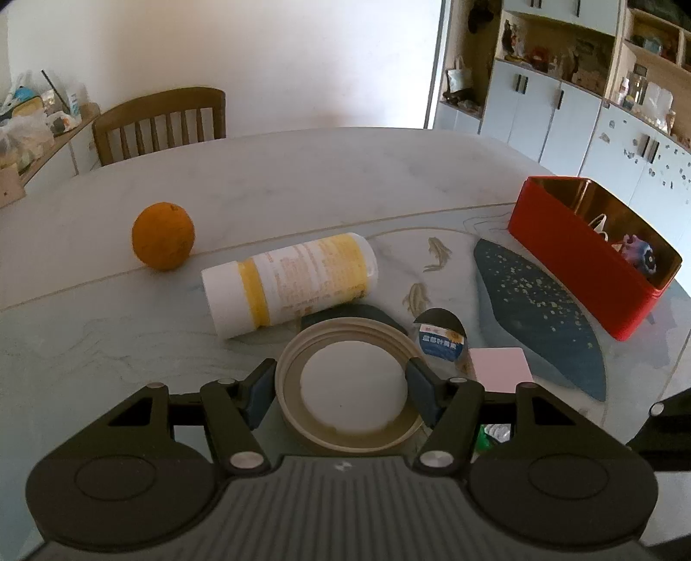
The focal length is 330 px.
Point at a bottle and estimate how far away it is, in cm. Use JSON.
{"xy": [290, 283], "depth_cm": 18.2}
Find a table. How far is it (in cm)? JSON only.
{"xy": [302, 181], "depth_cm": 35.6}
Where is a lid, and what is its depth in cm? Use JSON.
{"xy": [350, 389], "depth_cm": 14.4}
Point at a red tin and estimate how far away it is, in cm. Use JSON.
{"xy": [592, 255], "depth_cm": 22.3}
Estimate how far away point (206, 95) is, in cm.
80.1
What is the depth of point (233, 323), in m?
0.18
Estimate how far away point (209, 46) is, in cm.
75.9
